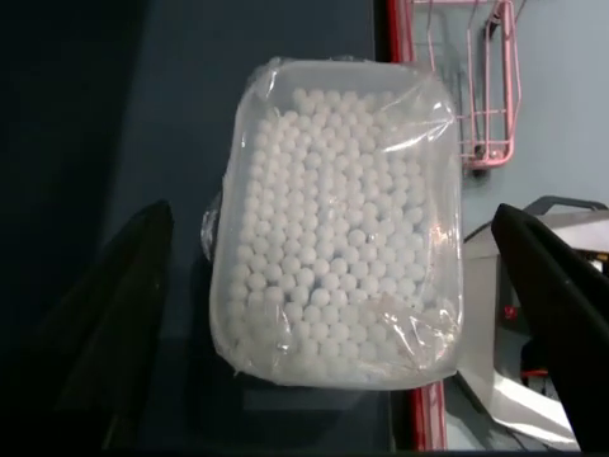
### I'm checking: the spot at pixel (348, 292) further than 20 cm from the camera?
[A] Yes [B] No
B

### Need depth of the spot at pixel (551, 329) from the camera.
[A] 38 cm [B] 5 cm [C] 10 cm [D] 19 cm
C

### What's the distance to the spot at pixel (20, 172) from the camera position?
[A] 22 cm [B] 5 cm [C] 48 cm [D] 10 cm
A

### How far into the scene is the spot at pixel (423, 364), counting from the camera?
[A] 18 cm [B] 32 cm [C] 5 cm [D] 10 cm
D

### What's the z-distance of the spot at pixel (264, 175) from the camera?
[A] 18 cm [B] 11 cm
B

